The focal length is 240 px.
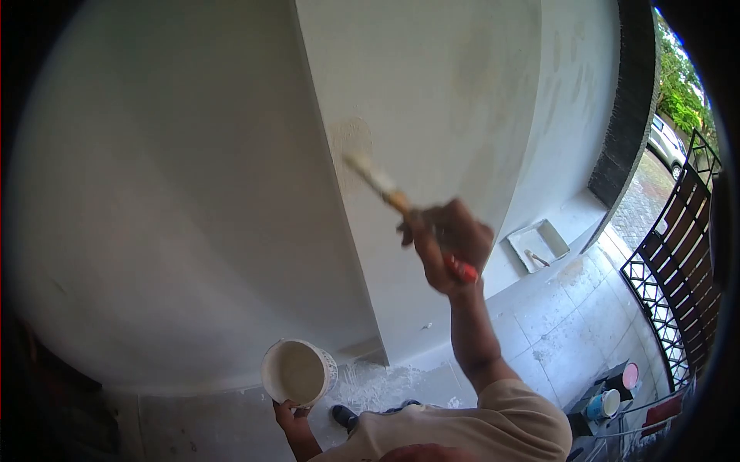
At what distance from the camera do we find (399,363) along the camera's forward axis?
4.649ft

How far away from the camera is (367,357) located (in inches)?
58.91

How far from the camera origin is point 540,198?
3.967 ft

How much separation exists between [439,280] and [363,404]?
1.51 metres

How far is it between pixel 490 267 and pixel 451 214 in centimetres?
122.0

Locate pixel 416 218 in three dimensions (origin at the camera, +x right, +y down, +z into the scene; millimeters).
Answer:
(43, -11, 200)

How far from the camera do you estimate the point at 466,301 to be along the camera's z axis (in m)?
0.24

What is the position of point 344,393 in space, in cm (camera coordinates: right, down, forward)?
(-15.2, 109.2, 130.8)

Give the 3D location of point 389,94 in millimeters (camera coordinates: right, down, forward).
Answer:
(28, -166, 255)

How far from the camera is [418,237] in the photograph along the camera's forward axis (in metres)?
0.20

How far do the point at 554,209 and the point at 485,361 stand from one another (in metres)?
1.62

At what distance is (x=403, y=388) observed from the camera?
1292 mm

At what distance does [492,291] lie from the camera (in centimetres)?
113.1

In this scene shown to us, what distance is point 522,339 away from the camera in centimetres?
134.9

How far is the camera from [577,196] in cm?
137.8
